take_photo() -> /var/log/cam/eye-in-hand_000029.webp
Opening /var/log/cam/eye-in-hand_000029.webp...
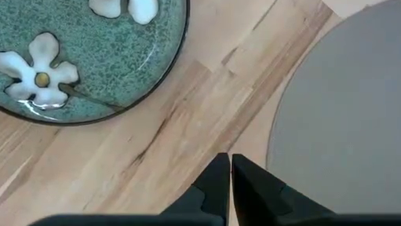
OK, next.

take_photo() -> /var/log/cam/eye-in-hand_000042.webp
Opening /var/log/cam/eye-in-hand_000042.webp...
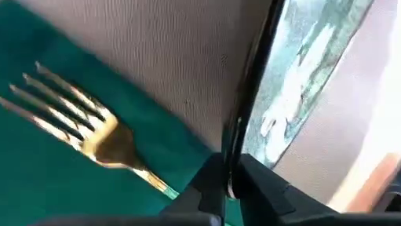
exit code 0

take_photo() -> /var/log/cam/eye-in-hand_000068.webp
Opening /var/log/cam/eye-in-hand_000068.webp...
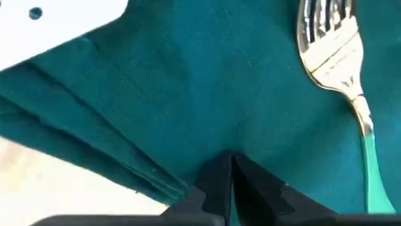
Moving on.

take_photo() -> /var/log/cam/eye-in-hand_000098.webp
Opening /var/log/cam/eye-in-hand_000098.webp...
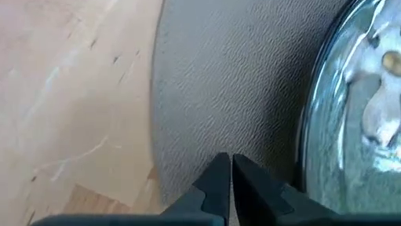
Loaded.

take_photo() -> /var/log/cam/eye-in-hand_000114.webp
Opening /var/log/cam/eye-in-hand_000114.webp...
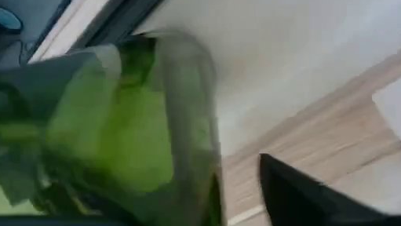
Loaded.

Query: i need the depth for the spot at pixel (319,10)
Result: Estimated at 6.2 in.
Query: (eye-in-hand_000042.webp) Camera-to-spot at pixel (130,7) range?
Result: Roughly 5.4 in.
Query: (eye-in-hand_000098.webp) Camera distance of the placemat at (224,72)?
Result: Looks like 4.5 in.
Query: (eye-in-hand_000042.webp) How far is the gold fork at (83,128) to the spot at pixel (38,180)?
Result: Roughly 1.3 in in a straight line.
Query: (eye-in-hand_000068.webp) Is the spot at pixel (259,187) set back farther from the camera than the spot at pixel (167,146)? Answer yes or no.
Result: No
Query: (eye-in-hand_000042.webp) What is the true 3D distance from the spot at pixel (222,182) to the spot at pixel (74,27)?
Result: My estimate is 4.2 in.
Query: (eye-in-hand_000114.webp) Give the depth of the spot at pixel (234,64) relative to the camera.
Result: Roughly 7.1 in from the viewpoint.
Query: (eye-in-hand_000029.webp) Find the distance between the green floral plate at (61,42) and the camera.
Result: Around 9.3 in.
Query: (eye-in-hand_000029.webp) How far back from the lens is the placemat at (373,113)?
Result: About 11.0 in.
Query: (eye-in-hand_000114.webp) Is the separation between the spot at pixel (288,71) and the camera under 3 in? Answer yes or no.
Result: No
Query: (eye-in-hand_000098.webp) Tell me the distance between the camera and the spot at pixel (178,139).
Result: Its depth is about 4.2 in.
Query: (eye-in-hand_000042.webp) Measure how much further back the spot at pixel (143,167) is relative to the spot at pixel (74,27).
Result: 0.9 in, approximately.
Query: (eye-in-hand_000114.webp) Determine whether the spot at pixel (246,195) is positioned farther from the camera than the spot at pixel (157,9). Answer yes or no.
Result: Yes
